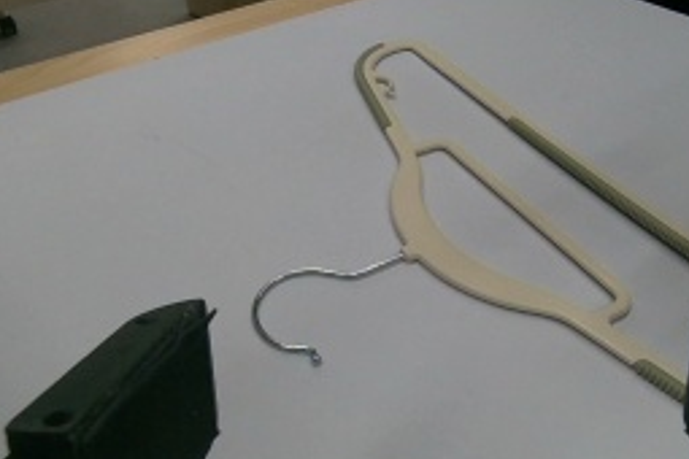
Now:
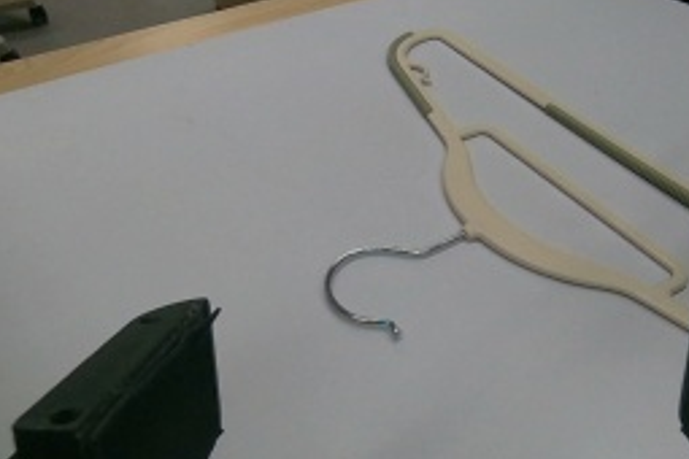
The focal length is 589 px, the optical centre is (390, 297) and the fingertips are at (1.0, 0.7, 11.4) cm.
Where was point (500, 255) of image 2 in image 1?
[437, 277]
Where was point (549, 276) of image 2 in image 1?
[485, 301]
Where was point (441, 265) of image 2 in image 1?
[375, 288]
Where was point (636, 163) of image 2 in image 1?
[593, 179]
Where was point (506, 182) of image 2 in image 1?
[461, 199]
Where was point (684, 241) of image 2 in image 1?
[632, 265]
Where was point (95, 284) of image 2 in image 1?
[59, 308]
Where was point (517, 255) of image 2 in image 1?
[454, 277]
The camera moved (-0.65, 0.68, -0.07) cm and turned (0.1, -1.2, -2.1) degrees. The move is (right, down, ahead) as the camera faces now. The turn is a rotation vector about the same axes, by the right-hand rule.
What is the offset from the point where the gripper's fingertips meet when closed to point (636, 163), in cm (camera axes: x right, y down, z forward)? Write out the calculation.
Same point in image 1: (593, 179)
Lens distortion: too large to triangulate
Depth by eye ≈ 32.8 cm
Right of the camera = (x - centre x) · depth / focal length = (636 - 390) · 32.8 / 589 = 13.7 cm
Down from the camera = (y - centre y) · depth / focal length = (163 - 297) · 32.8 / 589 = -7.5 cm
Offset = (right, down, depth) - fingertips = (13.7, -7.5, 32.8) - (1.0, 0.7, 11.4) = (12.7, -8.2, 21.4) cm
If I closed now, would that point be between the fingertips? no
